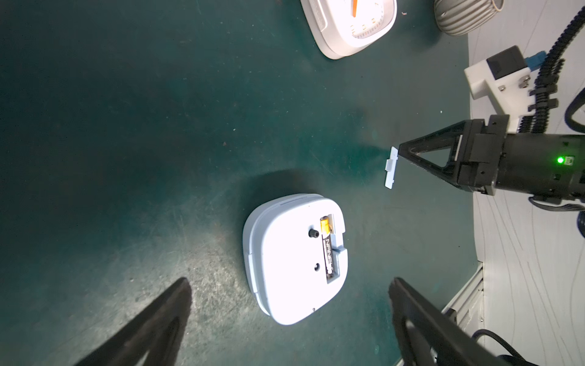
**Does the blue alarm @ [294, 260] lie closer than 14 cm to the tips of the claw? Reply YES or NO.**
YES

